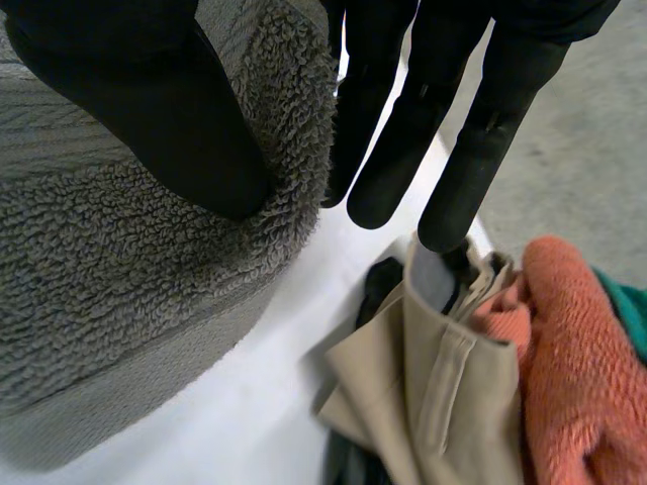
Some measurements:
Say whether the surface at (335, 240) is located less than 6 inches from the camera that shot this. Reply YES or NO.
NO
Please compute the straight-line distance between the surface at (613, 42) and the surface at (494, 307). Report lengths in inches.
17.5 inches
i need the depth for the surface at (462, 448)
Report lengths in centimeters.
16.2 centimeters
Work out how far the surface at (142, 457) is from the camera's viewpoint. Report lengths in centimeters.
14.8 centimeters
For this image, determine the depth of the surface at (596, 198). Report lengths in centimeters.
51.9 centimeters
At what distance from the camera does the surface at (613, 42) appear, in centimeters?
46.4 centimeters
